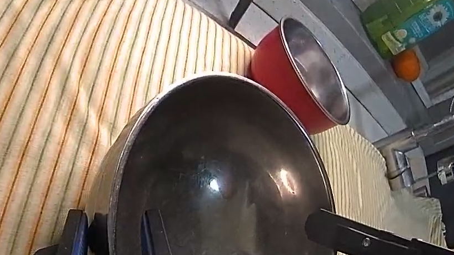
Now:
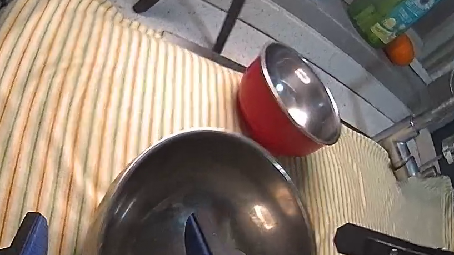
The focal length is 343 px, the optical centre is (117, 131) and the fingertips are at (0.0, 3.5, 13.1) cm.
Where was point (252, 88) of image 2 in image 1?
[267, 56]
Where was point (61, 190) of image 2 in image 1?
[62, 114]
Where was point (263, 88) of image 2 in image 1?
[280, 55]
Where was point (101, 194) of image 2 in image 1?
[103, 127]
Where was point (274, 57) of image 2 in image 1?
[291, 33]
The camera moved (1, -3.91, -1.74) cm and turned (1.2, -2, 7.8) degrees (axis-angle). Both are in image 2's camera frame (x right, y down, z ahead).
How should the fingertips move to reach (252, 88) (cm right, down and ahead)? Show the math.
Same point in image 1: (267, 56)
Lens distortion: too large to triangulate
Estimated depth ≈ 27.7 cm
Right of the camera ≈ 11.6 cm
Down from the camera ≈ -3.7 cm
From the fingertips = (right, down, depth) - fingertips = (11.6, -3.7, 27.7) - (0.0, 3.5, 13.1) = (11.6, -7.2, 14.6) cm
Is that point where the fingertips would close? no
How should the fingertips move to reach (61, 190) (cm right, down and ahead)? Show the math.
Same point in image 1: (62, 114)
Lens distortion: small
Corrected for the turn = (62, 114) rotated by (-1.2, 2, -7.8) degrees = (73, 128)
Parallax in y = 128 - 190 = -62 px
Pixels from centre = 128 - 131 = -3 px
Depth = (focal length * move down - pixels from centre * move ahead) / parallax = (343 * (-3.91) - (-3) * (-1.74)) / (-62) = (-1341.13 - 5.22) / (-62) = -1346.35 / (-62) = 21.7 cm
Right of the camera = (x - centre x) * depth / focal length = (61 - 117) * 21.7 / 343 = -3.5 cm
Down from the camera = (y - centre y) * depth / focal length = (190 - 131) * 21.7 / 343 = 3.7 cm
From the fingertips = (right, down, depth) - fingertips = (-3.5, 3.7, 21.7) - (0.0, 3.5, 13.1) = (-3.5, 0.2, 8.6) cm
Is that point where the fingertips would close? no
